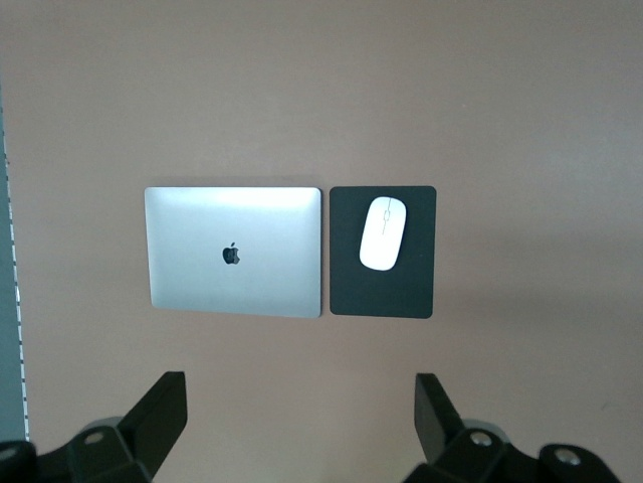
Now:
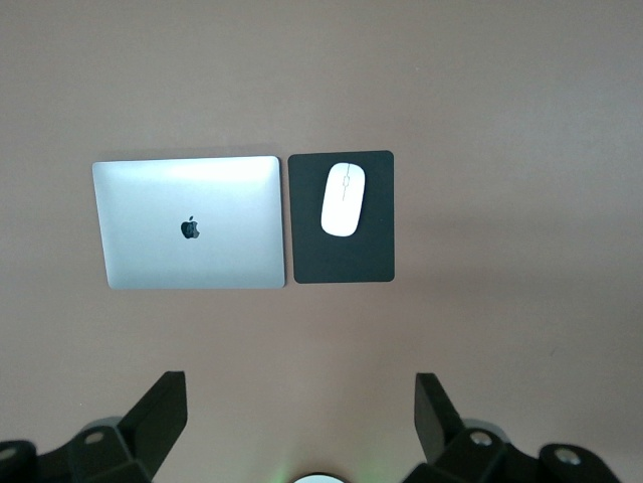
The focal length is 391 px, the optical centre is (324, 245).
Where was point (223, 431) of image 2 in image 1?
[251, 456]
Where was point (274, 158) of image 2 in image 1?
[316, 190]
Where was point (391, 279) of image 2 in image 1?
[428, 316]
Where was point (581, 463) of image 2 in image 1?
on the gripper
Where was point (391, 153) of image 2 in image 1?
[434, 189]
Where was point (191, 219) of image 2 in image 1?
[232, 246]
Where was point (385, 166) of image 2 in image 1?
[427, 202]
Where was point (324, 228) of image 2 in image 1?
[362, 261]
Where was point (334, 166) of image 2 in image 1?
[375, 200]
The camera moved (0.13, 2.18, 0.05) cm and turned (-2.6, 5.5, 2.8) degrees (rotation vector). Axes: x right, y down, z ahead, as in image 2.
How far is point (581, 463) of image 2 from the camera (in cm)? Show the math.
In image 1: it moves with the camera, so can't triangulate
Estimated depth ≈ 9.2 cm
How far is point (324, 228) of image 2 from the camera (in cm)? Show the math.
In image 1: (362, 261)
Lens distortion: small
Corrected for the turn = (362, 261) rotated by (2.6, -5.5, -2.8) degrees = (325, 242)
Parallax in y = 242 - 228 = 14 px
Pixels from centre = 242 - 245 = -3 px
Depth = (focal length * move down - pixels from centre * move ahead) / parallax = (391 * 2.18 - (-3) * 0.05) / 14 = (852.38 - (-0.15)) / 14 = 852.53 / 14 = 60.9 cm
